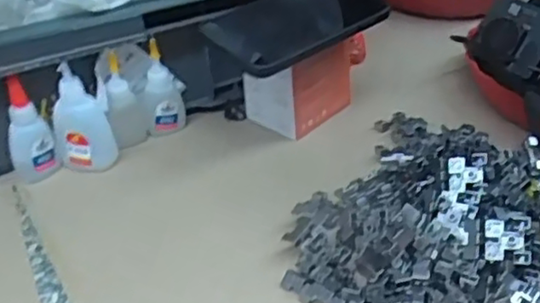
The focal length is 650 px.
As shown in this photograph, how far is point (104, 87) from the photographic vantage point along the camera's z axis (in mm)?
593

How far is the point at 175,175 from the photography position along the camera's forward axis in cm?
58.0

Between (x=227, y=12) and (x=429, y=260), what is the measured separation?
0.302m

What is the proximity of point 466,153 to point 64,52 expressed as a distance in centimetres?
32.4

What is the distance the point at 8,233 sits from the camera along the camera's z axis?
54.8 centimetres

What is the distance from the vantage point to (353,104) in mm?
662

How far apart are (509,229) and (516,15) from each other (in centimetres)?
29.3

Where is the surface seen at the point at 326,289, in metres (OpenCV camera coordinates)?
(0.039, 0.093, 0.439)

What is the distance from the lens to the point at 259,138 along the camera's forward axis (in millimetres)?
629

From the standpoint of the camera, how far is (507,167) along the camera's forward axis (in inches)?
20.22

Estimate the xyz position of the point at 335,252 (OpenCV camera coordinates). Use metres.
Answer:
(0.048, 0.073, 0.467)

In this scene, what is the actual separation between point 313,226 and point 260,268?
4.9cm

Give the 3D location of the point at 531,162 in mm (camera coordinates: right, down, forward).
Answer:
(215, 9, 507)

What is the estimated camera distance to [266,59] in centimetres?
63.7

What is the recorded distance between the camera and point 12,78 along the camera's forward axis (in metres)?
0.548

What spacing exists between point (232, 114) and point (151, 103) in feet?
0.260

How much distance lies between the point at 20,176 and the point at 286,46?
252mm

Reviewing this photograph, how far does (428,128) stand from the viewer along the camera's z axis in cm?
60.7
